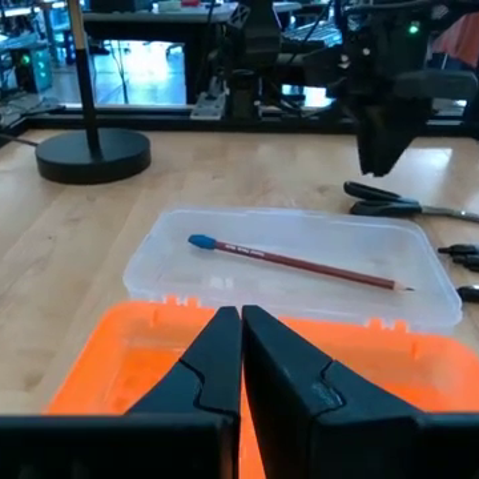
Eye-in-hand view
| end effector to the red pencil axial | 0.260 metres |
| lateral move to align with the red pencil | Left: 0.008 metres |
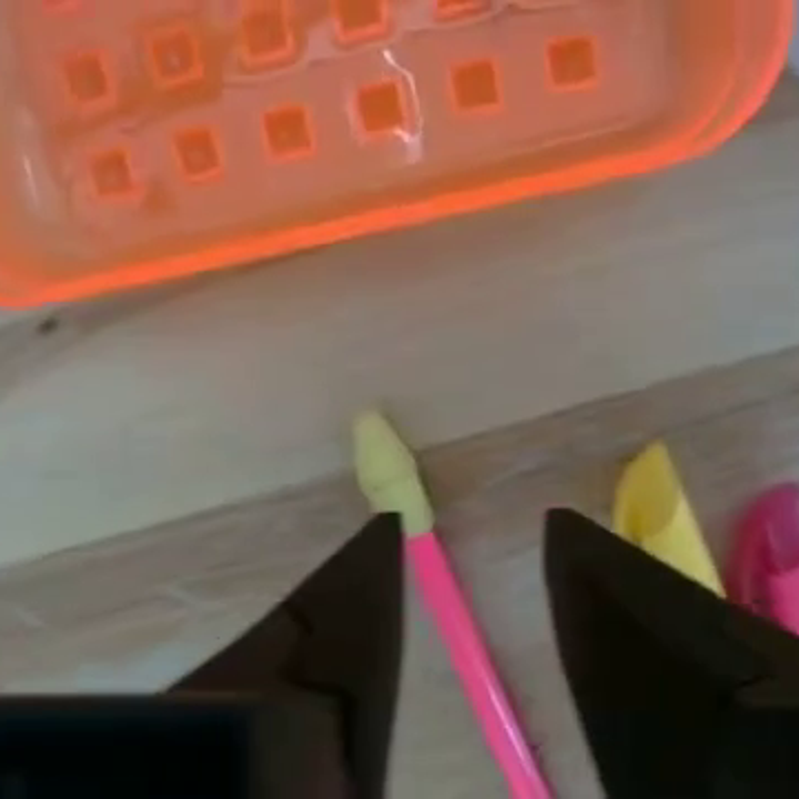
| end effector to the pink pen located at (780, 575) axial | 0.018 metres |
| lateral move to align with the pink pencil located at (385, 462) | Left: 0.014 metres |
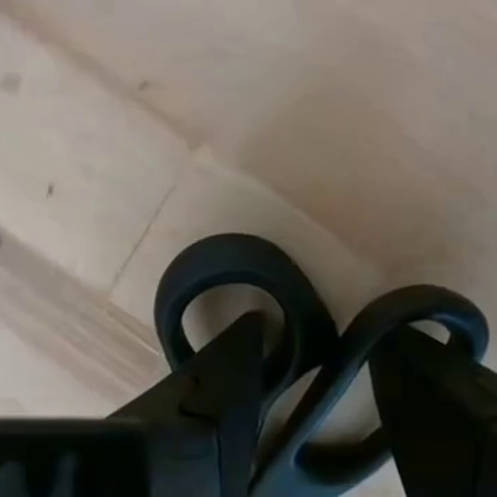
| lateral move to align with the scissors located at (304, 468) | Left: 0.003 metres |
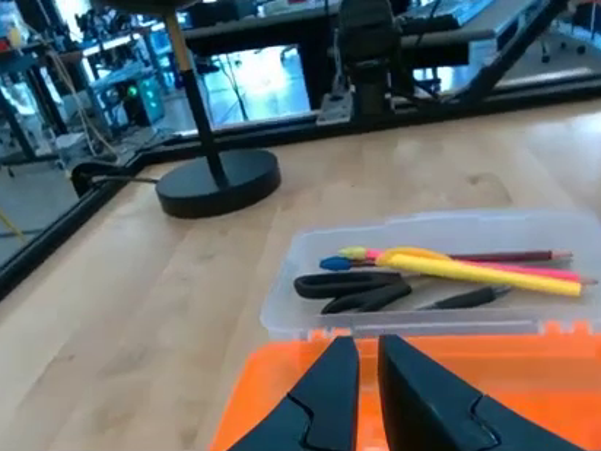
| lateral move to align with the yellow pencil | Right: 0.085 metres |
